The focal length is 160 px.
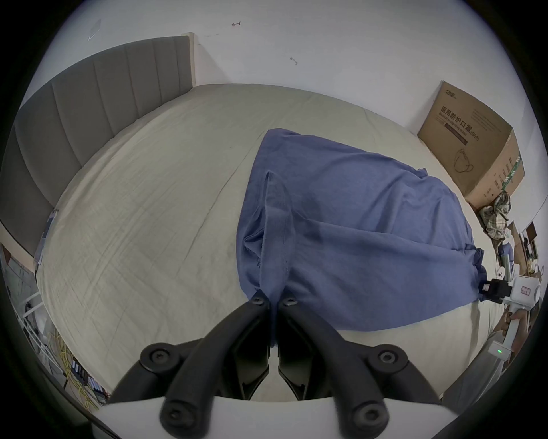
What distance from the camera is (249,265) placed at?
0.507 feet

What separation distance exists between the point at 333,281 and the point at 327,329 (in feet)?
0.334

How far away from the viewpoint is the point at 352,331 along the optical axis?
5.04 inches

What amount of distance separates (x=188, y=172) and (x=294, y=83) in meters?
0.858

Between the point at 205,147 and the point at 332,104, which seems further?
the point at 332,104

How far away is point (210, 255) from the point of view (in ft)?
0.538

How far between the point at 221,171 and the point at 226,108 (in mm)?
317

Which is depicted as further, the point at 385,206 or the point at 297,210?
the point at 385,206

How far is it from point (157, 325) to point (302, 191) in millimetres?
244

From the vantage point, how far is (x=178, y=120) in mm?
347

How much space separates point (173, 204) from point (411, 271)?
1.116 ft

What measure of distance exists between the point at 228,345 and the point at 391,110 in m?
1.208

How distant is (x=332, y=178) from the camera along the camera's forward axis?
253mm

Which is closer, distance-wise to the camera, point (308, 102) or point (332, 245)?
point (332, 245)

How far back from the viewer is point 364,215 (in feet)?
0.712

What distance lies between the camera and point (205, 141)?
28.5cm

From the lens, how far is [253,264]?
0.507 ft

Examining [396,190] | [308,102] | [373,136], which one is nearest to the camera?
[396,190]

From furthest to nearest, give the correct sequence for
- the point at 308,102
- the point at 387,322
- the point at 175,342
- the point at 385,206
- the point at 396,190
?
1. the point at 308,102
2. the point at 396,190
3. the point at 385,206
4. the point at 387,322
5. the point at 175,342

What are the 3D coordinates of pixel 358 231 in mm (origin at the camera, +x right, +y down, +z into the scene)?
(104, 14, 182)

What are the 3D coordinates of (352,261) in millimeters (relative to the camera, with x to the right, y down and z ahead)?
(90, 49, 170)

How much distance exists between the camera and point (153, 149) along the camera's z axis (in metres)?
0.265

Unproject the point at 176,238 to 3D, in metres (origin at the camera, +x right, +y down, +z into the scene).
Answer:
(-0.116, 0.022, 0.169)
